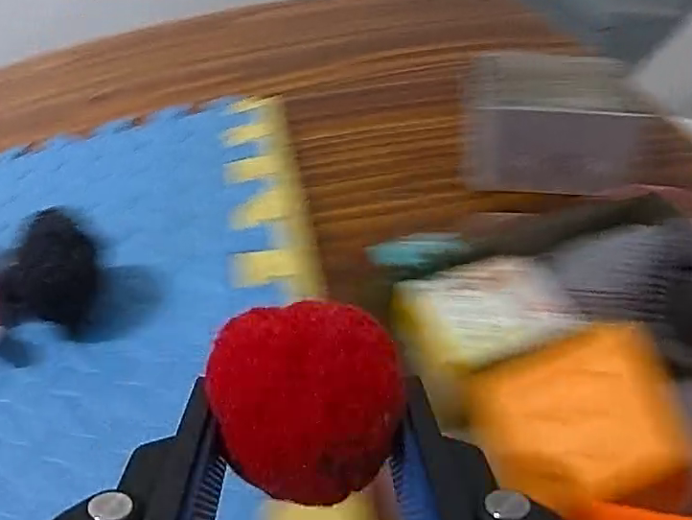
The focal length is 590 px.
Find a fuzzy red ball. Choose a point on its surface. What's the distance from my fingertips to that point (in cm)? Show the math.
Where the fingertips would meet: pixel (309, 406), depth ≈ 12.9 cm
Fuzzy red ball: pixel (303, 383), depth ≈ 10.0 cm
Forward = object depth − fingertip depth = 10.0 − 12.9 = -2.9 cm
Right of the fingertips ≈ -0.1 cm
Down from the fingertips ≈ -1.2 cm
Distance = √(forward² + right² + down²) = √((-2.9)² + (-0.1)² + (-1.2)²) = 3.1 cm
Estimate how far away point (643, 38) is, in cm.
111.4
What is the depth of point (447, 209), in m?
0.343
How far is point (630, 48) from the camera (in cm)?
113.1
